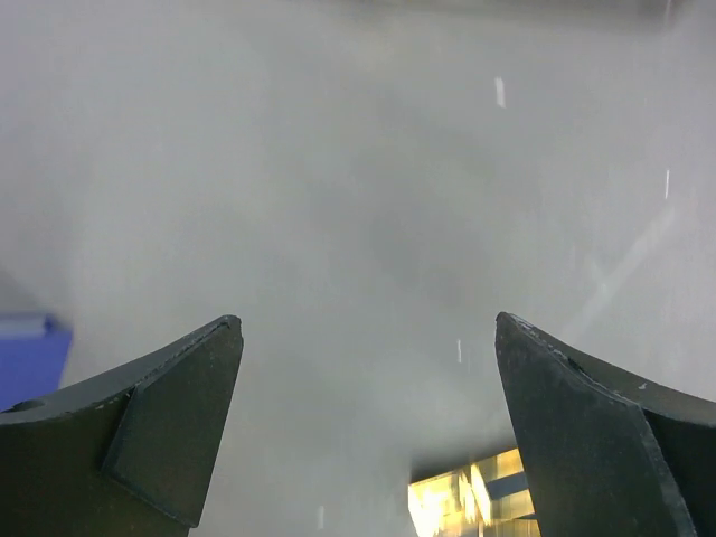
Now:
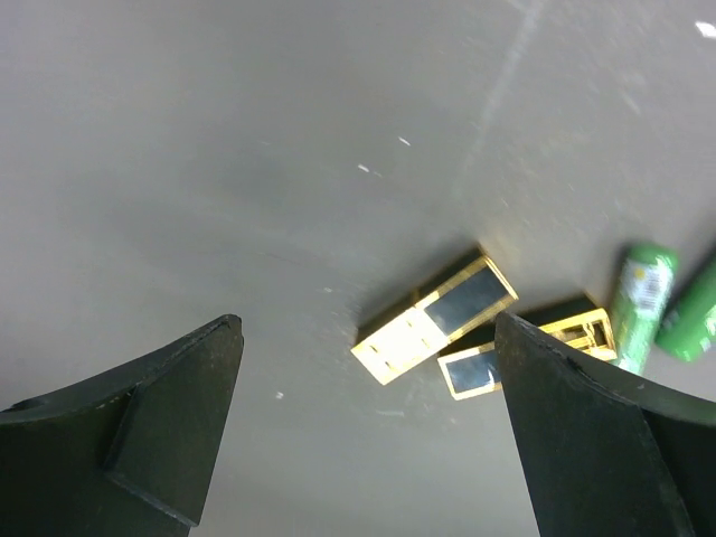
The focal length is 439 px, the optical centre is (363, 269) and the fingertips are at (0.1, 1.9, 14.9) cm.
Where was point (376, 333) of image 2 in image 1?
[428, 480]
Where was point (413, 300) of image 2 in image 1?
[469, 461]
